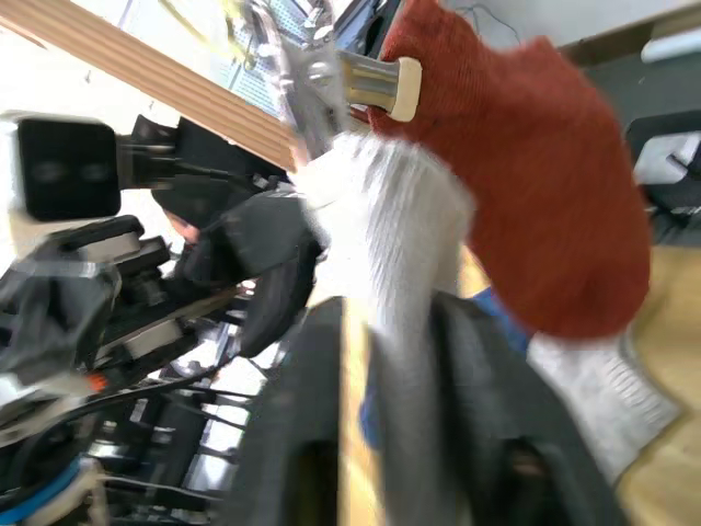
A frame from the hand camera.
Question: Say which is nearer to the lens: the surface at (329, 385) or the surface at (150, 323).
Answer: the surface at (329, 385)

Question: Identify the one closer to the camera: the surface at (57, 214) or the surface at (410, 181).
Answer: the surface at (410, 181)

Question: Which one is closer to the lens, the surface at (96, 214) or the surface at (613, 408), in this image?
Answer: the surface at (96, 214)

